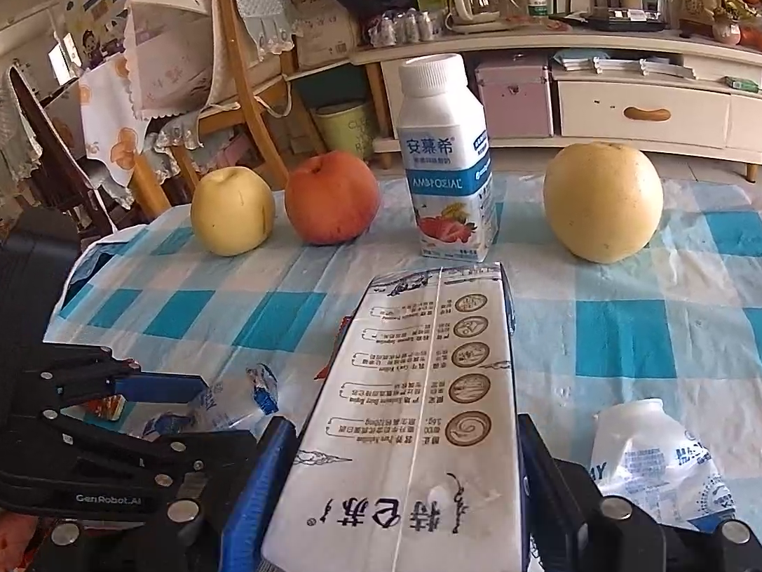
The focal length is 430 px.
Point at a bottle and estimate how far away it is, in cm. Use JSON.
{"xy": [443, 131], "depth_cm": 23.2}
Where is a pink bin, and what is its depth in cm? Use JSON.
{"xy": [513, 83], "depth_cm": 110.1}
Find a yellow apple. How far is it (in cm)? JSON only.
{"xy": [233, 201], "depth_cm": 33.3}
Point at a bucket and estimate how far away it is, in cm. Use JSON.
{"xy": [345, 125], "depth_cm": 146.0}
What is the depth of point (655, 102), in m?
0.99
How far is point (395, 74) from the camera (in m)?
1.23
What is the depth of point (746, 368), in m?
0.18
